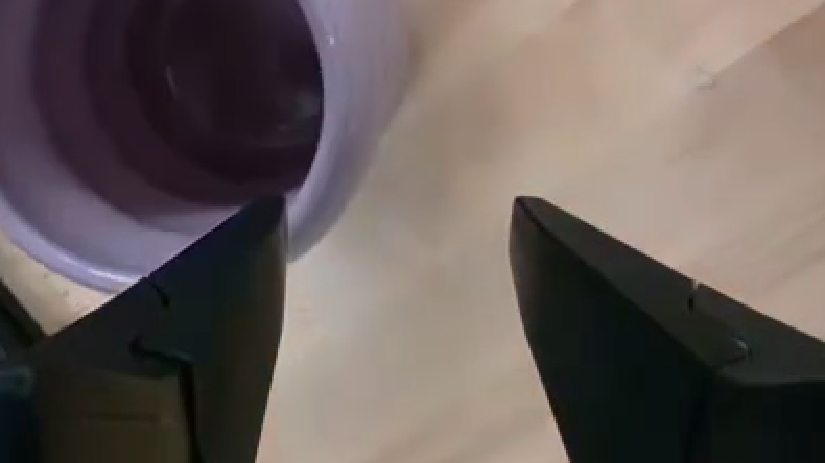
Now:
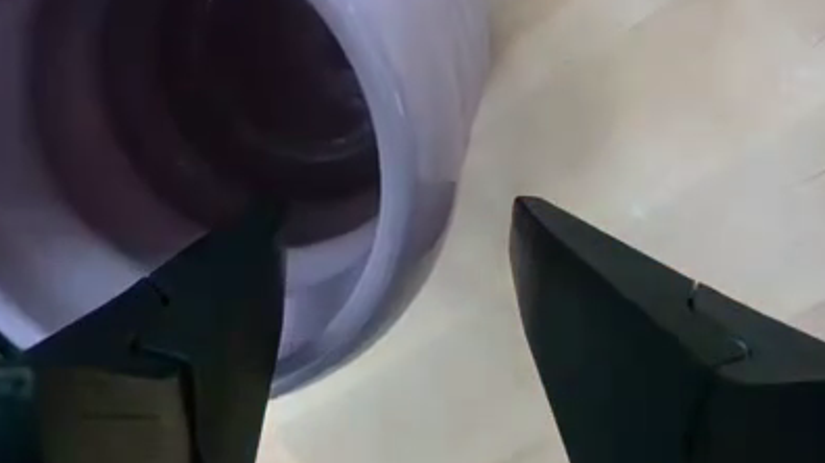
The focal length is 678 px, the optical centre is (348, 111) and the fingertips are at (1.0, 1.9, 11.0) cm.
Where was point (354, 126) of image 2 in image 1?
[295, 114]
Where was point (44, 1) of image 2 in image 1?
out of view
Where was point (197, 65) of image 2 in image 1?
[168, 57]
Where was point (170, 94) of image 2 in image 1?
[147, 77]
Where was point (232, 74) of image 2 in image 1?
[196, 67]
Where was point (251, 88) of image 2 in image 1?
[211, 81]
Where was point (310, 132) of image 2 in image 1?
[259, 120]
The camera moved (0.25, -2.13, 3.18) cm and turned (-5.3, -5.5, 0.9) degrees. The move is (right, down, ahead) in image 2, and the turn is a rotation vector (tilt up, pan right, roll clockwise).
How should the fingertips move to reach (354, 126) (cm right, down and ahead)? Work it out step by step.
Same point in image 1: (295, 114)
Lens distortion: small
Without the rotation = (295, 114) rotated by (5.3, 5.5, -0.9) degrees = (360, 51)
Disparity in y = 51 − 126 = -75 px
Pixels from centre = 51 − 111 = -60 px
Depth = (focal length × move down − pixels from centre × move ahead) / disparity = (678 × (-2.13) − (-60) × 3.18) / (-75) = (-1444.14 − (-190.8)) / (-75) = -1253.34 / (-75) = 16.7 cm
Right of the camera = (x − centre x) × depth / focal length = (354 − 348) × 16.7 / 678 = 0.1 cm
Down from the camera = (y − centre y) × depth / focal length = (126 − 111) × 16.7 / 678 = 0.4 cm
Offset = (right, down, depth) − fingertips = (0.1, 0.4, 16.7) − (1.0, 1.9, 11.0) = (-0.9, -1.5, 5.7) cm
Between the fingers? no
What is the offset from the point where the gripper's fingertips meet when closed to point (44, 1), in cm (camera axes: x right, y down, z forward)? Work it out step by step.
Same point in image 1: out of view, so can't triangulate
Depth by eye ≈ 10.9 cm
Right of the camera = (x − centre x) × depth / focal length = (44 − 348) × 10.9 / 678 = -4.9 cm
Down from the camera = (y − centre y) × depth / focal length = (1 − 111) × 10.9 / 678 = -1.8 cm
Offset = (right, down, depth) − fingertips = (-4.9, -1.8, 10.9) − (1.0, 1.9, 11.0) = (-5.9, -3.7, -0.1) cm
Between the fingers? no
